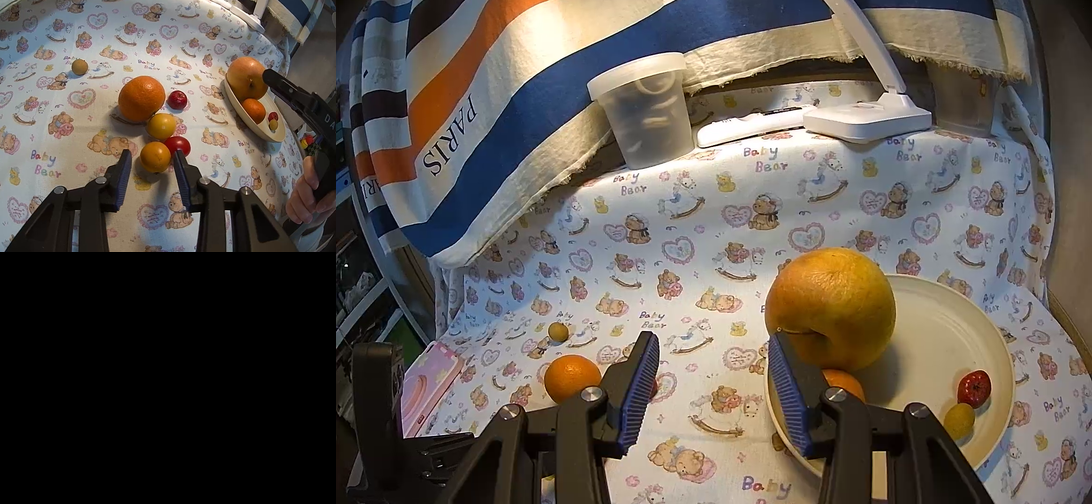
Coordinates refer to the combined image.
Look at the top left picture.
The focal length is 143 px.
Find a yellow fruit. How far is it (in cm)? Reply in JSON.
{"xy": [162, 126], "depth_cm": 13.9}
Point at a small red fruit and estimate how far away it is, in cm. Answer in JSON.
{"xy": [177, 99], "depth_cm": 17.9}
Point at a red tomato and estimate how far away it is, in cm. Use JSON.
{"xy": [178, 145], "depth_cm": 13.5}
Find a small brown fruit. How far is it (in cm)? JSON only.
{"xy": [80, 67], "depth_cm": 17.0}
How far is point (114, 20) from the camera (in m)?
0.198
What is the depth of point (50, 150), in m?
0.112
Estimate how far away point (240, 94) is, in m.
0.216
